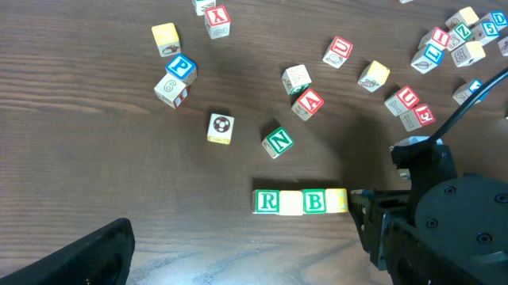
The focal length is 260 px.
To bring the blue-bordered cube seen at [180, 67] and the gripper together by moving only the gripper, which way should it go in the camera view: right or left? -> Left
Would the blue-bordered cube seen at [180, 67] have a bigger row number than the pale block seen at [217, 20] in an image array where row 0 is the top? -> Yes
